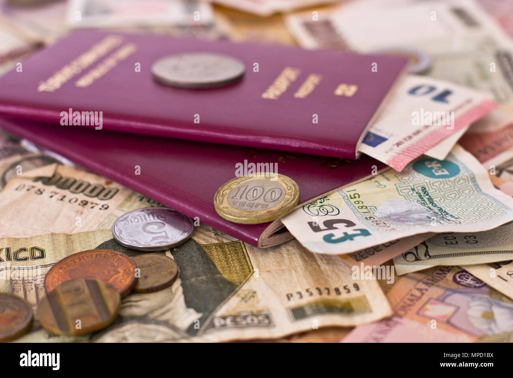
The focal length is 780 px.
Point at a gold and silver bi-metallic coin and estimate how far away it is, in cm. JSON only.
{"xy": [257, 198], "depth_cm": 21.2}
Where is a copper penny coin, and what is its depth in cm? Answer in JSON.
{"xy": [94, 270], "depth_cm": 20.3}
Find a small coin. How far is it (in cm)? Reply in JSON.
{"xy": [197, 70], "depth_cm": 27.1}
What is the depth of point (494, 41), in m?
0.337
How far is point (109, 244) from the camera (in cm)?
21.9
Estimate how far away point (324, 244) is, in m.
0.201
